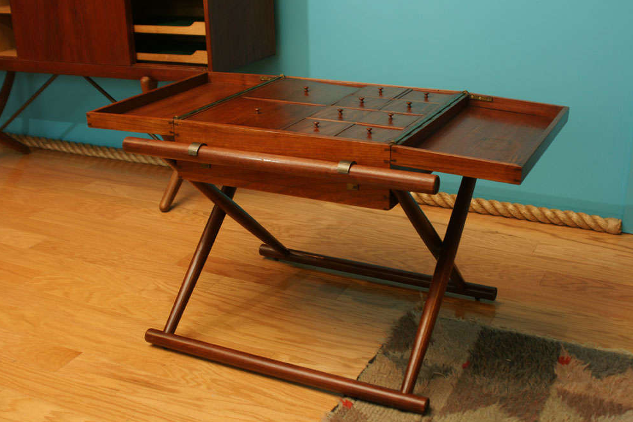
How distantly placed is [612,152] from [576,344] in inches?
36.8

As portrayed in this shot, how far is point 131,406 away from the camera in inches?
64.7

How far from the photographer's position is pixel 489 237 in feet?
8.16

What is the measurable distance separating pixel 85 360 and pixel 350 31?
1.65m

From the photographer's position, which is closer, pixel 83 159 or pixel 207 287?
pixel 207 287

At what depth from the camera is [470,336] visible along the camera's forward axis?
188 cm

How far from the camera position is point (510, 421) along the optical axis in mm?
1542

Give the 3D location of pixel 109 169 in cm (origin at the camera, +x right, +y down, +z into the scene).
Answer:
(-103, -21, 332)

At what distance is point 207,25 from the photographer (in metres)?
2.44

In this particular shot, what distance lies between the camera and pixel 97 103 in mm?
3479

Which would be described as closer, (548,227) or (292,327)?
(292,327)

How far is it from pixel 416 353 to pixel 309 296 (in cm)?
59

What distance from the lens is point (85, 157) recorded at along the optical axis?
349cm

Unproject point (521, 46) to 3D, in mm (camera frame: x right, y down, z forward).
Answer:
(760, -611, 2478)

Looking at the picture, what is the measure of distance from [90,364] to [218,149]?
719 millimetres

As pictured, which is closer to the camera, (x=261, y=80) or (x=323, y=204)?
(x=261, y=80)

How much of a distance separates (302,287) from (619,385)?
97 cm

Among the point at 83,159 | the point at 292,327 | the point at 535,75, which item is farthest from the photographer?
the point at 83,159

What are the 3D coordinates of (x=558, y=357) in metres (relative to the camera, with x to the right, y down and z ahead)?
(0.64, 0.39, 1.76)

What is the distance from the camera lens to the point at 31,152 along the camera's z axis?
3603mm

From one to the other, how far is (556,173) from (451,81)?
1.77ft

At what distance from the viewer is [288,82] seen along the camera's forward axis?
206 centimetres

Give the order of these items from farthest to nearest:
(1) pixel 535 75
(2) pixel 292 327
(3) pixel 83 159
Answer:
(3) pixel 83 159, (1) pixel 535 75, (2) pixel 292 327
